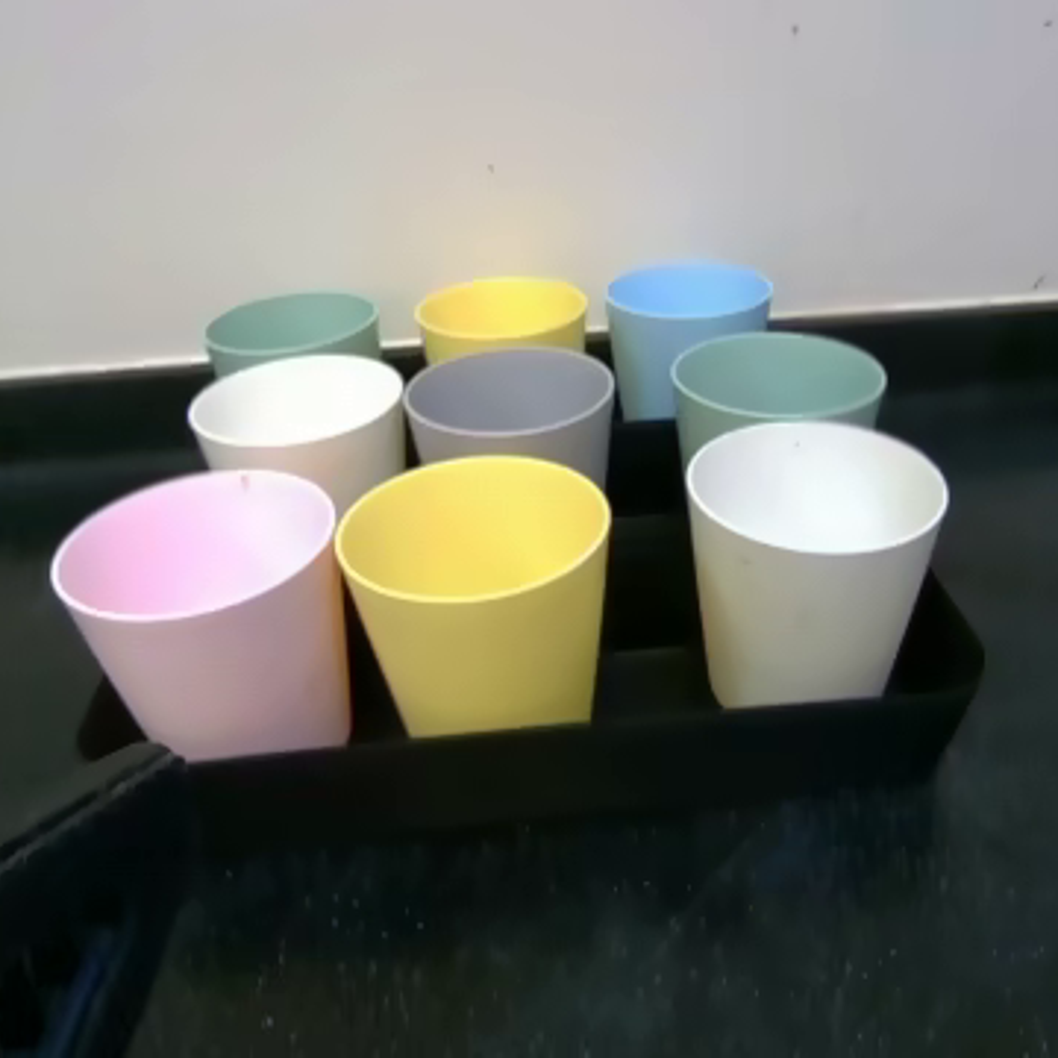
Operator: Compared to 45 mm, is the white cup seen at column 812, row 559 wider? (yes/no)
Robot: Yes
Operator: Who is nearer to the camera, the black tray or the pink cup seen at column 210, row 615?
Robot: pink cup
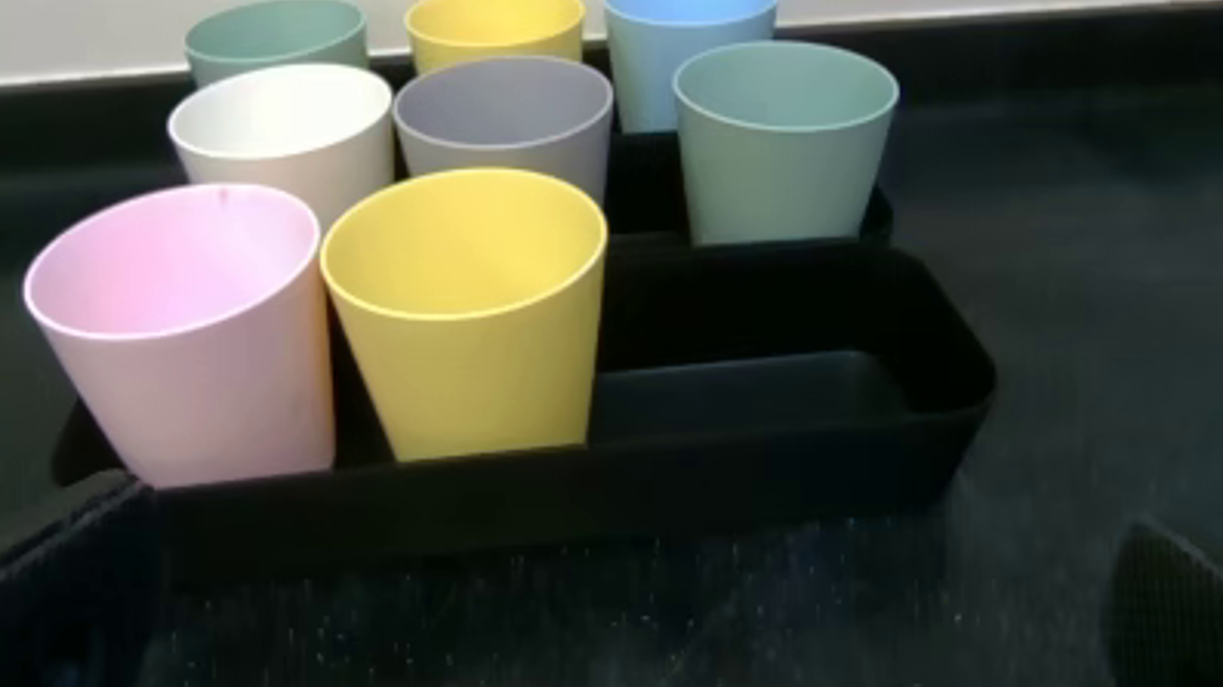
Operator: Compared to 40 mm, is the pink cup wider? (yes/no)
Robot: Yes
